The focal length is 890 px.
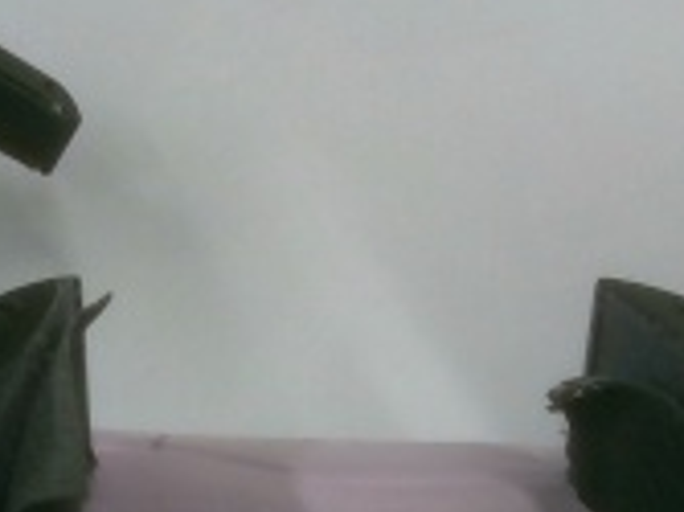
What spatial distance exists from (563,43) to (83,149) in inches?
6.05

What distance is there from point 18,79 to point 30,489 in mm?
164

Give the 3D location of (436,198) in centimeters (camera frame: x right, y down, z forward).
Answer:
(2.4, -1.5, 24.1)

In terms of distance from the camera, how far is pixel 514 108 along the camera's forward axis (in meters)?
0.268

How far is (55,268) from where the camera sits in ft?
0.751

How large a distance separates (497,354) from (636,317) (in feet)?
0.351

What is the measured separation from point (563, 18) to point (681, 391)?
23.6 cm

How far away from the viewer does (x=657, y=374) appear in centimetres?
9.2

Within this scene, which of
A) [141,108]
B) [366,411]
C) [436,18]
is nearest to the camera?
[366,411]

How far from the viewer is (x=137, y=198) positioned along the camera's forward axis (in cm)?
24.6

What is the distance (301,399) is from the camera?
19.5cm

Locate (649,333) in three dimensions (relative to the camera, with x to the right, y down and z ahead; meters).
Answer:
(0.031, 0.008, 0.094)

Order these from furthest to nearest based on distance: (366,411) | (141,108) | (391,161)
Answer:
1. (141,108)
2. (391,161)
3. (366,411)

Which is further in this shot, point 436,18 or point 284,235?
point 436,18

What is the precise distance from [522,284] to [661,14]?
5.25 inches

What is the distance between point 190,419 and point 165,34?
0.539ft

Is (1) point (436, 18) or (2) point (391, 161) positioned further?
(1) point (436, 18)

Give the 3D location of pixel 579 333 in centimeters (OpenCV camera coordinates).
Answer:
(5.3, 1.8, 20.6)

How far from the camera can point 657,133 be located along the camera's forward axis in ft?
0.843

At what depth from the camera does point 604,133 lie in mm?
257

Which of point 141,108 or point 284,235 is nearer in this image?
point 284,235

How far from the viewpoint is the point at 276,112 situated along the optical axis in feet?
0.895

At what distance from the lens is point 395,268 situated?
22.3 cm
